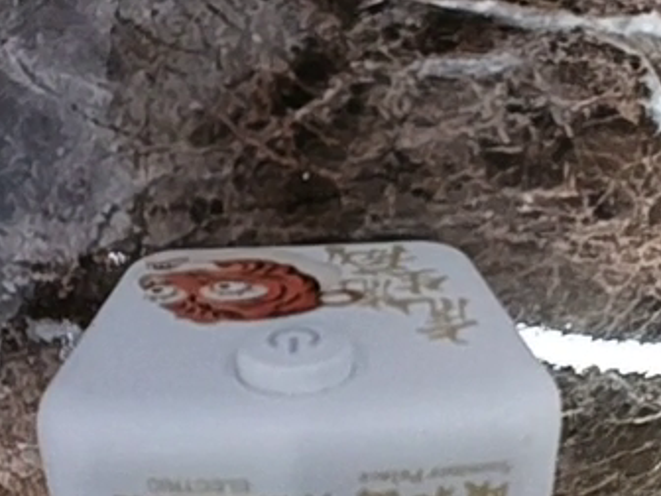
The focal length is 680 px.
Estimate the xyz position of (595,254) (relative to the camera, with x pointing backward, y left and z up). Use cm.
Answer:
(-11.8, -4.8, -0.2)

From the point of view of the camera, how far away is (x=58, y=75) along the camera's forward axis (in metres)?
0.104

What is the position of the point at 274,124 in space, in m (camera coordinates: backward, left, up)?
(-0.108, 0.009, 0.020)

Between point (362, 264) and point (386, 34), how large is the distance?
0.121 ft

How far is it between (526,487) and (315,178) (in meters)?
0.061

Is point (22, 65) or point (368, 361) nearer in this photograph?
point (368, 361)

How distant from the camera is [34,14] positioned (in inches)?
3.96

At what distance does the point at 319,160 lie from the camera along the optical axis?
110 millimetres

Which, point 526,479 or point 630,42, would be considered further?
point 630,42

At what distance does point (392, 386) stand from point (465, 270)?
3.3cm

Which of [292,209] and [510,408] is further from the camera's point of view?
[292,209]

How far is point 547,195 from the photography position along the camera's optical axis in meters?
0.114

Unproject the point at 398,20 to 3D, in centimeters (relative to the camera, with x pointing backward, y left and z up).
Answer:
(-10.4, -1.1, 3.6)

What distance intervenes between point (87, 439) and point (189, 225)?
0.052 metres

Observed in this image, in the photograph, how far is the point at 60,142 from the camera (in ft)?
0.353

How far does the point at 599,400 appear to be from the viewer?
12.8 cm

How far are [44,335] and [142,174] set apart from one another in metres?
0.038

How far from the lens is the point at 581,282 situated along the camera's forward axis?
119 mm

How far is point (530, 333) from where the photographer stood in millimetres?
122

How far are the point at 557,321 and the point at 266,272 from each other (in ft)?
0.187

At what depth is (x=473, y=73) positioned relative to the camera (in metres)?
0.107
